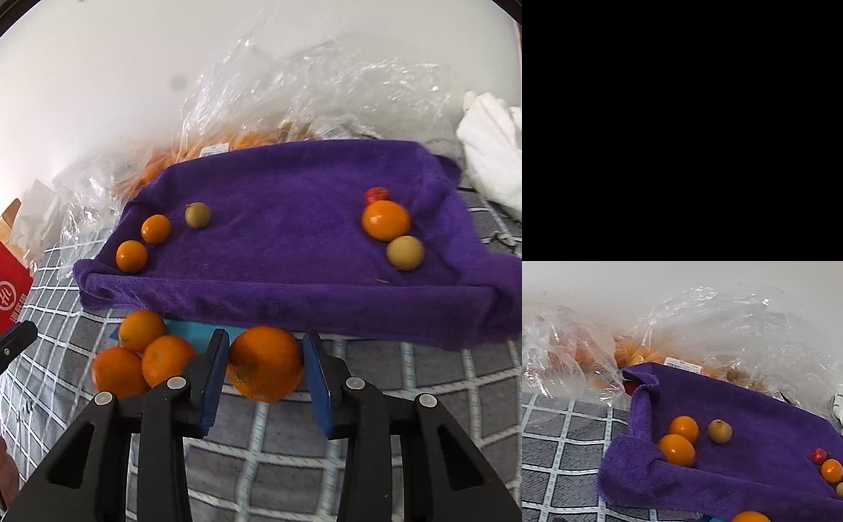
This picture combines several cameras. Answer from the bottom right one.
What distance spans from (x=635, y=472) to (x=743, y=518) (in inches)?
3.59

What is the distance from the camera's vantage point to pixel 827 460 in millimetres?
321

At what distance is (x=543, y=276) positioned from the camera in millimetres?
395

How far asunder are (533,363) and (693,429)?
19.2cm

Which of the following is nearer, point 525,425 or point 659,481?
point 659,481

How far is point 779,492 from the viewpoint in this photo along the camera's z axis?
0.688 ft

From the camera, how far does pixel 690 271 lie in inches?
17.68

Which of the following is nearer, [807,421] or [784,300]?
[807,421]

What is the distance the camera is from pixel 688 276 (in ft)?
1.485

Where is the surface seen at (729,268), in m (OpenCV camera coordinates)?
(0.096, -0.232, 0.458)

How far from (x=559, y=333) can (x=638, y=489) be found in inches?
9.02

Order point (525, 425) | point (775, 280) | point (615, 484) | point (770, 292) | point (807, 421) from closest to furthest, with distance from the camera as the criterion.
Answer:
1. point (615, 484)
2. point (525, 425)
3. point (770, 292)
4. point (807, 421)
5. point (775, 280)

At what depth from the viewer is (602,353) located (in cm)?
32.2

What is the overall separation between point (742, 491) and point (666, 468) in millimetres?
67

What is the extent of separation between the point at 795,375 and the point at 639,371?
32.3 centimetres

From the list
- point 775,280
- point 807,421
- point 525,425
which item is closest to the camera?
point 525,425

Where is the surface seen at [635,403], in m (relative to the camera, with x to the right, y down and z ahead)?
(-0.045, 0.011, 0.260)

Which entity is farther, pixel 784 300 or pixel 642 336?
pixel 784 300

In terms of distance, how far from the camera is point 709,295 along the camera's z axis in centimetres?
41.1

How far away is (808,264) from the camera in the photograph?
47.5cm

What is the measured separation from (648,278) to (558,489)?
383mm

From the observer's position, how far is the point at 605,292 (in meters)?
0.434

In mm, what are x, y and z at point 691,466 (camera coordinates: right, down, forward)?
(10, 71, 245)
